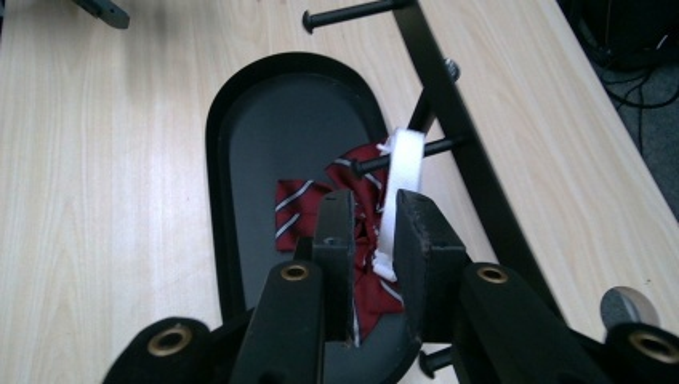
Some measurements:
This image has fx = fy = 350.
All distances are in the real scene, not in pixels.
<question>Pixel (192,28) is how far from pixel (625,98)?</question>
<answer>approximately 1505 mm</answer>
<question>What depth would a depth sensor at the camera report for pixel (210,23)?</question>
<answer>approximately 371 mm</answer>
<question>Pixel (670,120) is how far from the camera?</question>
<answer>approximately 1233 mm</answer>
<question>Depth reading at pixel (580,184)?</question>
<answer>approximately 322 mm</answer>
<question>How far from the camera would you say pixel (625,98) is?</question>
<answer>approximately 1260 mm</answer>
